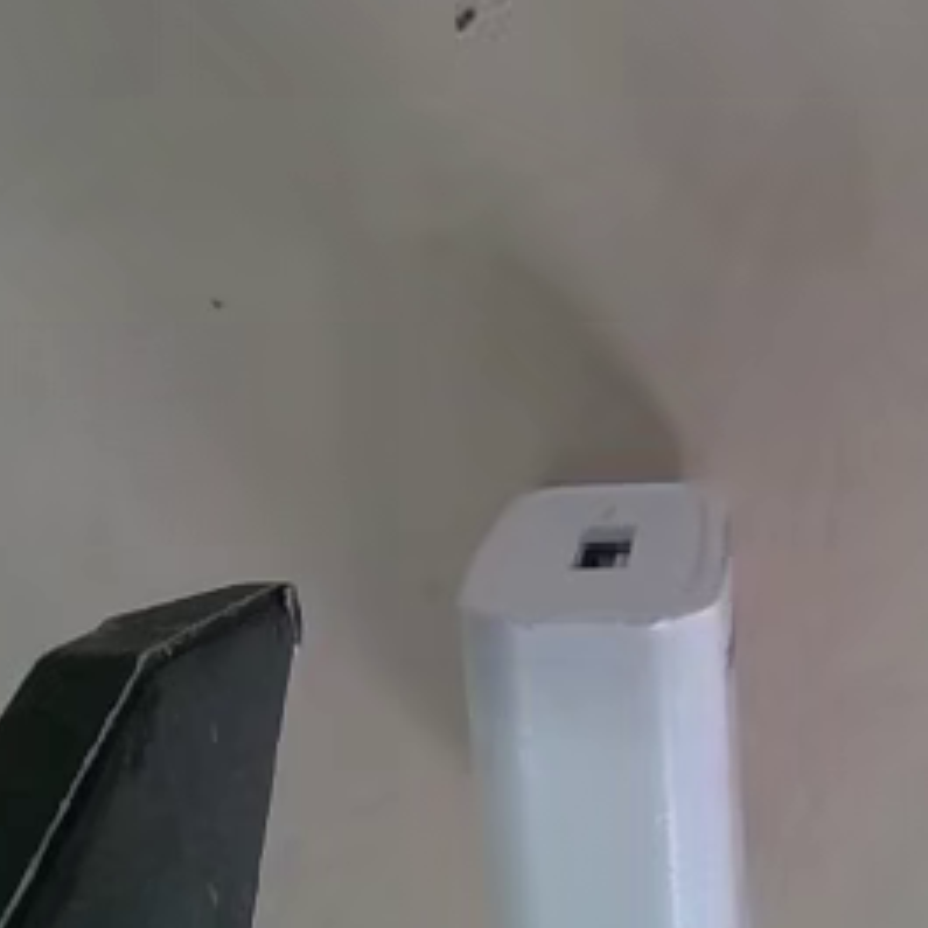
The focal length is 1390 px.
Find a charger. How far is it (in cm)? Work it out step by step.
Pixel: (607, 768)
Opposite edges: (490, 806), (738, 794)
Apparent size = √((738 - 490)² + (806 - 794)²) = 248 px
Actual size ≈ 2.2 cm
Depth = focal length · actual size / apparent size = 1390 · 2.2 / 248 = 12.3 cm
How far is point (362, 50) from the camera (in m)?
0.14
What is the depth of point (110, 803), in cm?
6.9
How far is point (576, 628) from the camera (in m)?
0.12
